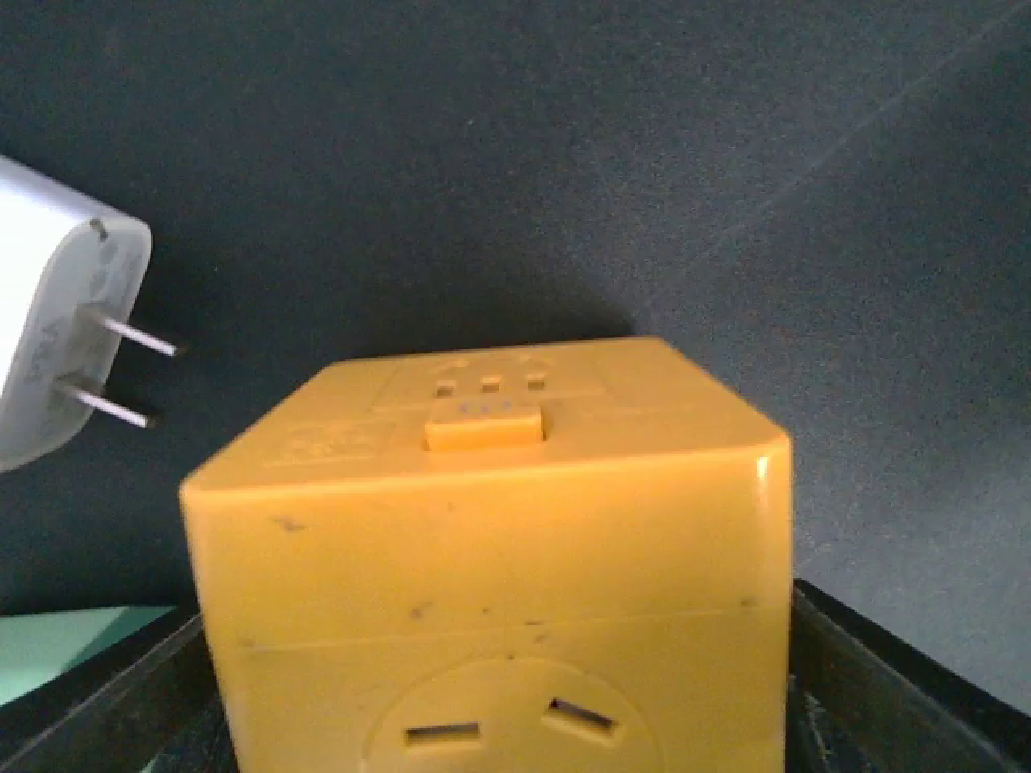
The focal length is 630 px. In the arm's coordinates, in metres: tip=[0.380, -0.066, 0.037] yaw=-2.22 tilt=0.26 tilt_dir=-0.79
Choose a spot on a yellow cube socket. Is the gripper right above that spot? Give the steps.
Yellow cube socket: at (484, 532)
Going straight down, the gripper lands at: (520, 609)
Error right in the image ~ -0.004 m
Error up in the image ~ 0.026 m
Image right, in the arm's axes = (cos(yaw), sin(yaw)) = (cos(-2.22), sin(-2.22)) = (-0.605, -0.797)
Image up, in the arm's axes = (-sin(yaw), cos(yaw)) = (0.797, -0.605)
Move = error right * image right + error up * image up = -0.004 * (-0.605, -0.797) + 0.026 * (0.797, -0.605) = (0.023, -0.013) m
New position = tip + move = (0.380, -0.066) + (0.023, -0.013) = (0.403, -0.079) m
Length of the move = sqrt(0.023**2 + (-0.013)**2) = 0.026 m
Lined up (within 0.02 m)? 0.026 >= 0.02, so no
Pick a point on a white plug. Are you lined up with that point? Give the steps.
White plug: at (57, 347)
Going straight down, the gripper lands at: (520, 609)
Error right in the image ~ -0.068 m
Error up in the image ~ 0.039 m
Image right, in the arm's axes = (cos(yaw), sin(yaw)) = (cos(-2.22), sin(-2.22)) = (-0.605, -0.797)
Image up, in the arm's axes = (-sin(yaw), cos(yaw)) = (0.797, -0.605)
Move = error right * image right + error up * image up = -0.068 * (-0.605, -0.797) + 0.039 * (0.797, -0.605) = (0.072, 0.031) m
New position = tip + move = (0.380, -0.066) + (0.072, 0.031) = (0.452, -0.035) m
Length of the move = sqrt(0.072**2 + 0.031**2) = 0.078 m
Lined up (within 0.02 m)? 0.078 >= 0.02, so no
